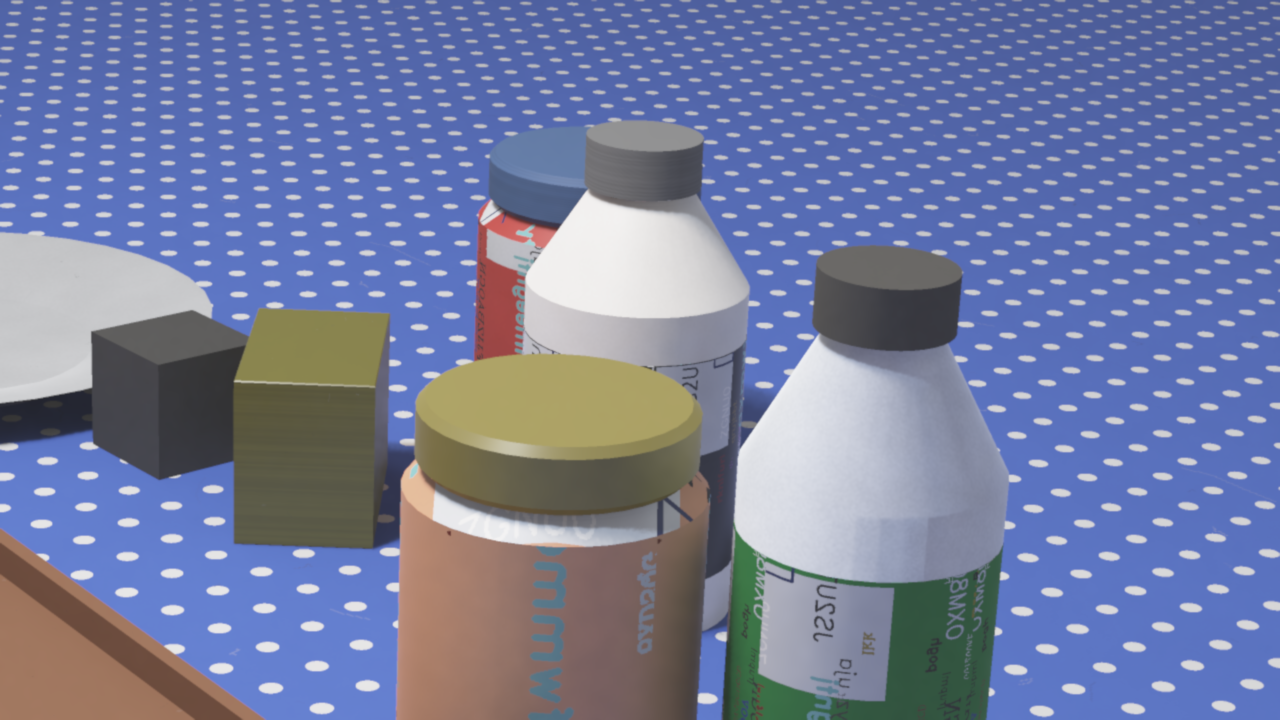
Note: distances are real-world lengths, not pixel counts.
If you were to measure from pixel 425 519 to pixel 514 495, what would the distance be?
23 millimetres

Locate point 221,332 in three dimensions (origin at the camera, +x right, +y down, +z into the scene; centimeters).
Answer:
(-12.4, -0.8, 86.4)

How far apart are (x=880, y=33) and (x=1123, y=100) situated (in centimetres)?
15.4

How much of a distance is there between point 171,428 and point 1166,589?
0.944 ft

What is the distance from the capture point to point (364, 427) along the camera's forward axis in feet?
2.61

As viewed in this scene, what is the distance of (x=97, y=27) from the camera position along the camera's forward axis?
4.513 ft

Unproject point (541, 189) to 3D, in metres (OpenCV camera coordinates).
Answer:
(-0.028, -0.048, 0.819)

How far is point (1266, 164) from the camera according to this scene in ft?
4.07

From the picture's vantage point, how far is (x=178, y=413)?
84.5 cm

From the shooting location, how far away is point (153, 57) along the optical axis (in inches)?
52.19

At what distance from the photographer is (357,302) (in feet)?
3.31

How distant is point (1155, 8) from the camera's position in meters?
1.53

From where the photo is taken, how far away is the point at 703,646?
757 millimetres

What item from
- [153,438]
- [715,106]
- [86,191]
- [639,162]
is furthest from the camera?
[715,106]

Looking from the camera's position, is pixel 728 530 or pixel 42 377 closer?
pixel 728 530

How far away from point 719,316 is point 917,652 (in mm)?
162

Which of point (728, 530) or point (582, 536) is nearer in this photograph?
point (582, 536)
